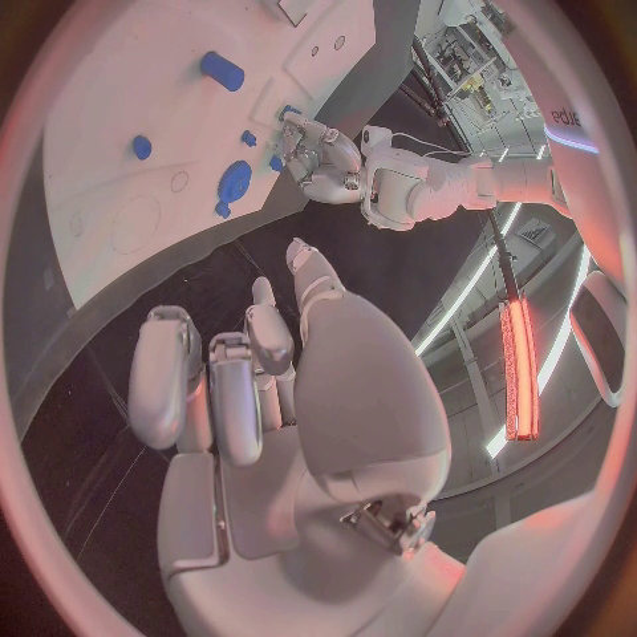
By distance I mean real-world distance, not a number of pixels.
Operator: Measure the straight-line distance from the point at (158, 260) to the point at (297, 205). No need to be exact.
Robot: About 557 mm
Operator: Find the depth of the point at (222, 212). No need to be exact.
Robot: About 245 mm
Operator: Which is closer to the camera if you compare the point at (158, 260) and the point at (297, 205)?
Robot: The point at (158, 260)
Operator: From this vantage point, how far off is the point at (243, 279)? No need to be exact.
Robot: About 813 mm
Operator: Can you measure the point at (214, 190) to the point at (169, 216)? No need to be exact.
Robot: About 76 mm
